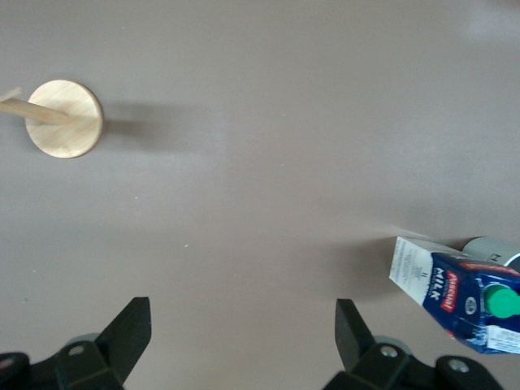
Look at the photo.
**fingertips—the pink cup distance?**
I don't see any pink cup in this image.

**Point to the milk.**
(459, 292)

